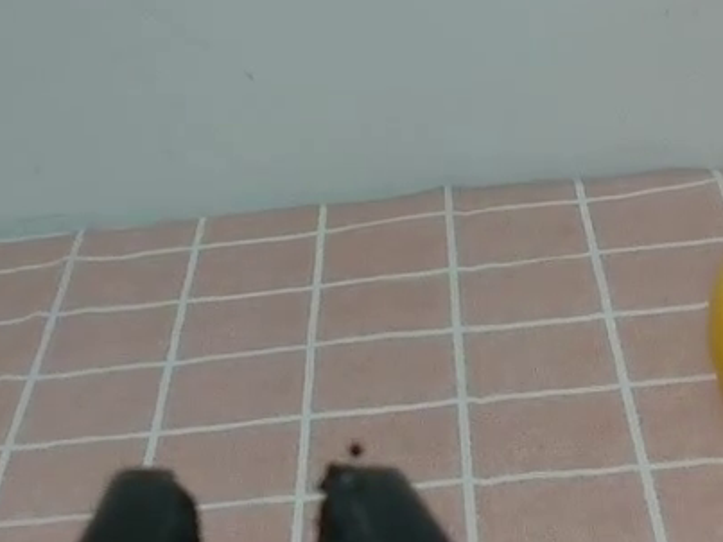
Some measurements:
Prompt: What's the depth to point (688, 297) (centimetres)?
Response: Its depth is about 51.3 cm.

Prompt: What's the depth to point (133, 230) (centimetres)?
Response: Its depth is about 59.9 cm.

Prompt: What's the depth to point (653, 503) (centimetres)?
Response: Its depth is about 43.3 cm.

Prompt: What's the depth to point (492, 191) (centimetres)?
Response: Its depth is about 58.7 cm.

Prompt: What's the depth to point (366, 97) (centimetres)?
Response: Its depth is about 57.0 cm.

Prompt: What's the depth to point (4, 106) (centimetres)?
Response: Its depth is about 57.7 cm.

